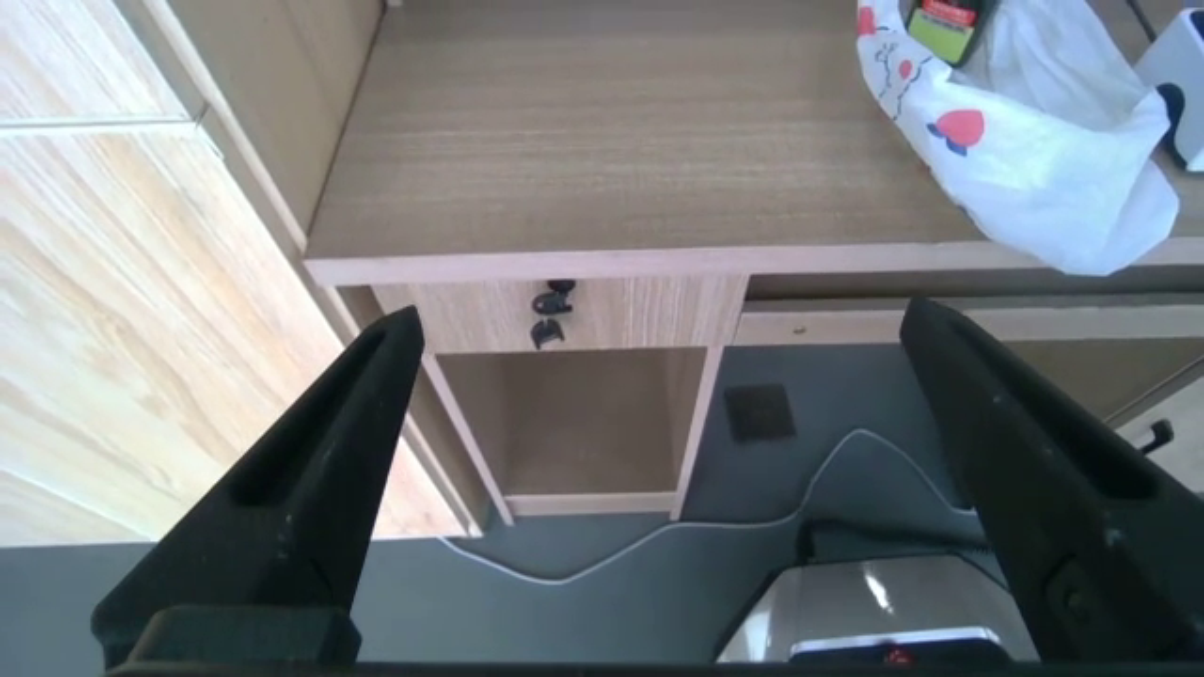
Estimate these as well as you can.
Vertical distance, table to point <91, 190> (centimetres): 6.5
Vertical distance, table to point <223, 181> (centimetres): 7.0
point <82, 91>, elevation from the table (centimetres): 12.8
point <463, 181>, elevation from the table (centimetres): 0.0
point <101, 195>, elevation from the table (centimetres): 6.0
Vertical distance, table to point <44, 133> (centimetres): 10.4
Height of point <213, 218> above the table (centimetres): 4.0
